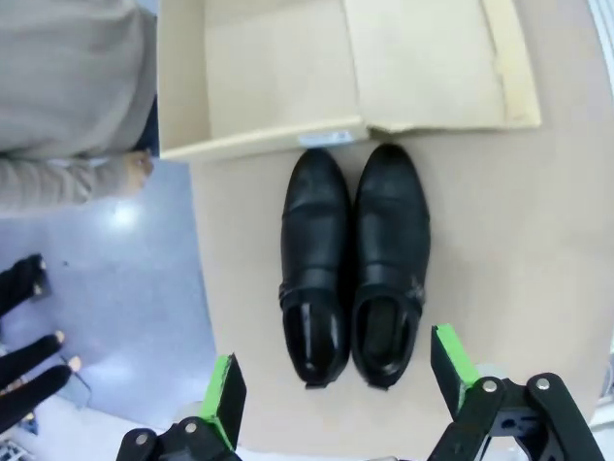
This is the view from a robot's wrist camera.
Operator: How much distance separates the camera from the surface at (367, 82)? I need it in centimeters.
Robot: Estimated at 39.7 centimeters.
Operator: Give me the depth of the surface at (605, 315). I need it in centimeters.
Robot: Around 34.6 centimeters.
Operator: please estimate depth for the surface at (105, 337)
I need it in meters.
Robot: About 1.674 meters from the camera.
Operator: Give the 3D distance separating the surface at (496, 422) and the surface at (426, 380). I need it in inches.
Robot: Around 15.1 inches.
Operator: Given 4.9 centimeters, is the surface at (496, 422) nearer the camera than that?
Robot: no
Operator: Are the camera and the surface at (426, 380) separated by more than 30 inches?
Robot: no
